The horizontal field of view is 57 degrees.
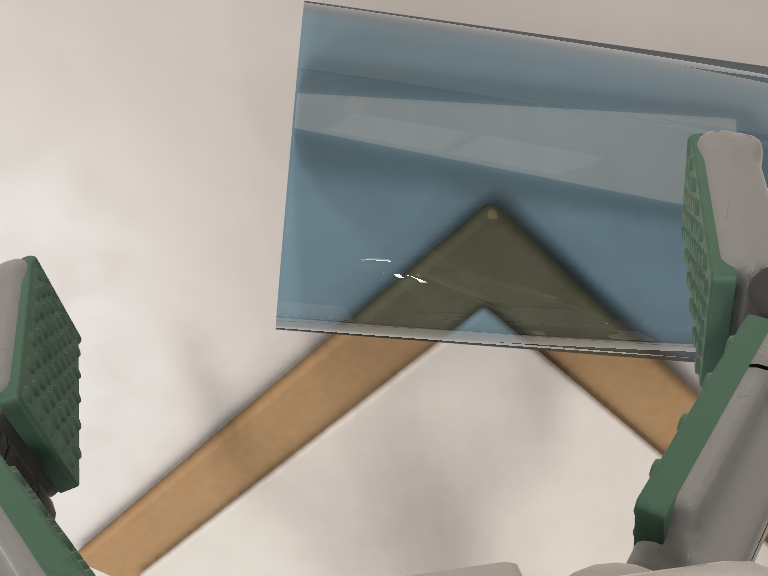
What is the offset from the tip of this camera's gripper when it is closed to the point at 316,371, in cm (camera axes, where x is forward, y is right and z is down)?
(13.6, -2.3, 4.4)

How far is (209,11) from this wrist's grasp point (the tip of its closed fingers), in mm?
107

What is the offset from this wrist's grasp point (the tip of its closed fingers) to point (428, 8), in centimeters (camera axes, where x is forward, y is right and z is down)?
(6.3, 1.9, -7.6)

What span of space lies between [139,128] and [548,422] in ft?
0.668

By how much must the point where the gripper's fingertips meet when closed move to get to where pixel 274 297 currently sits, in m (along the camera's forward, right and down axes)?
(0.123, -0.038, 0.014)

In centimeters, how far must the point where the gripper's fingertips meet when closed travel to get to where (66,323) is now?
6.9

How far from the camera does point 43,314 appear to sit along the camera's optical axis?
144 mm

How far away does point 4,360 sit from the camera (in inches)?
4.86

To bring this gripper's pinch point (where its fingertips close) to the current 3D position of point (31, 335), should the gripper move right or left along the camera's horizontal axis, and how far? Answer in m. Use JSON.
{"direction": "left", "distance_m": 0.061}

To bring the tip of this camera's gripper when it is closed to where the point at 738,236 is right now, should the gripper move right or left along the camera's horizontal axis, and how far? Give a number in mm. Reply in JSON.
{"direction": "right", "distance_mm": 61}

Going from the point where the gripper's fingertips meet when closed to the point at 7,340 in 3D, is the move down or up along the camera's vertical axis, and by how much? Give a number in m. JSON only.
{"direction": "down", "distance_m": 0.020}

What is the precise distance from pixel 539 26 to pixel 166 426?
22.6 cm

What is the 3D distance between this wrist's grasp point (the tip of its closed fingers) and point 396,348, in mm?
136

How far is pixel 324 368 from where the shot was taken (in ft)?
0.962

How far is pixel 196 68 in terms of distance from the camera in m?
0.228

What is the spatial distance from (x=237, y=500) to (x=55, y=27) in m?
0.215

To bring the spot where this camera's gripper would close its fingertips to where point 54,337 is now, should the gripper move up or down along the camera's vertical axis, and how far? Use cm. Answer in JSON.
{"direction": "down", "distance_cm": 2.0}

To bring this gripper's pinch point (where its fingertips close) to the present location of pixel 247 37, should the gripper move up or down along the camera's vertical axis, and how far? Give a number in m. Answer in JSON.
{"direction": "up", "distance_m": 0.068}

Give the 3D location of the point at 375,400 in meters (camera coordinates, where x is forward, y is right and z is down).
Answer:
(0.299, -0.004, 0.047)

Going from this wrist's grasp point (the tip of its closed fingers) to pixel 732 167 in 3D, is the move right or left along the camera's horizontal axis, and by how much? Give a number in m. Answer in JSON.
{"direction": "right", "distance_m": 0.069}
